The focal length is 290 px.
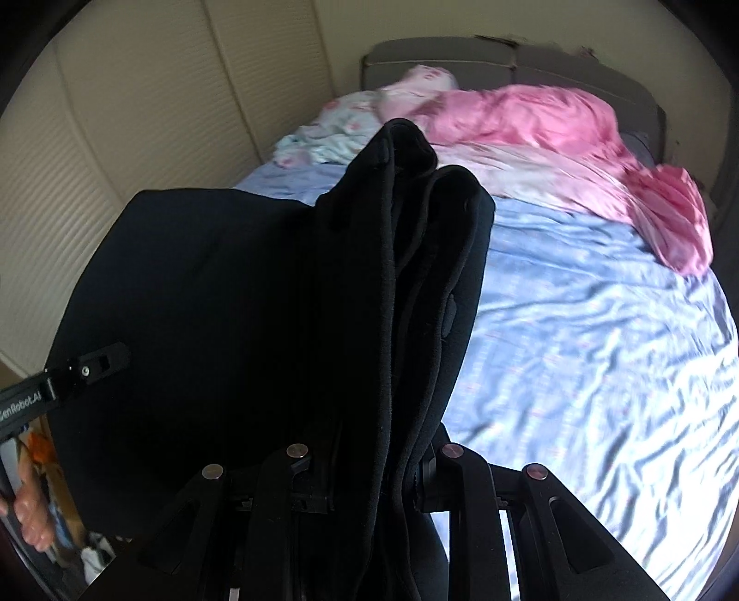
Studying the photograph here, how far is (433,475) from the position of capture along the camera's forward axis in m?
0.075

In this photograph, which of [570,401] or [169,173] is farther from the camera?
[169,173]

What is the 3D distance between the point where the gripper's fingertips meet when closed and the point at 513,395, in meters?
0.293

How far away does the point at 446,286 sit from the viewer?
8.8 centimetres

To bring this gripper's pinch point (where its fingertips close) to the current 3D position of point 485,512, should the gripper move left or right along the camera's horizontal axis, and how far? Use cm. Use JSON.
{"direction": "right", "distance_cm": 2.4}

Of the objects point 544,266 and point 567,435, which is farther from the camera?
point 544,266

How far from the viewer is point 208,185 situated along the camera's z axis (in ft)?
4.194

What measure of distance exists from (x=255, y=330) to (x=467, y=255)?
0.428 ft

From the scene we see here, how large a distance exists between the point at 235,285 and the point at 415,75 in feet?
3.565

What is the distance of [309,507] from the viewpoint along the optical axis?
0.070 meters

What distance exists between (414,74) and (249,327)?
1118 millimetres

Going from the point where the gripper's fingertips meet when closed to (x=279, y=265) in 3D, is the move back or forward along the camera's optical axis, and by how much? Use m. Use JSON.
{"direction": "forward", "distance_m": 0.047}

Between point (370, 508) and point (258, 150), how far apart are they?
1.938 meters

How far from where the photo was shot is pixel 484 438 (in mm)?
321

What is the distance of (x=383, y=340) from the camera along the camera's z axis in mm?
83

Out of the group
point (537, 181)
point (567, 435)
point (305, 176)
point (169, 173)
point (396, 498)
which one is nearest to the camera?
point (396, 498)

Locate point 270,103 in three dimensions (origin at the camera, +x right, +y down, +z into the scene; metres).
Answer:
(-0.666, -1.378, 1.358)

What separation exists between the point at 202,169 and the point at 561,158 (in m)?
1.612

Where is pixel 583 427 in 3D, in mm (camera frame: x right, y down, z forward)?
(288, 151, 292)

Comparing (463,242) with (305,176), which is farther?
(305,176)

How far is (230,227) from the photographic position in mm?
178

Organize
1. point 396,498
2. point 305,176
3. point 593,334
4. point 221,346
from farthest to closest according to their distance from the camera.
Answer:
point 305,176, point 593,334, point 221,346, point 396,498

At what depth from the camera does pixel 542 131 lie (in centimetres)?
54.0

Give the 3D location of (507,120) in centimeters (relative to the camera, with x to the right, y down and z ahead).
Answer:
(34.4, -50.6, 54.1)

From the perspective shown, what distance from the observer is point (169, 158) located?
0.986 meters

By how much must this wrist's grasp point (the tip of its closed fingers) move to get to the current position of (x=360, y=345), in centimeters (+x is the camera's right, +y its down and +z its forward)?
(-0.6, -2.8, -3.9)

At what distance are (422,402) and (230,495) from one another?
0.063 metres
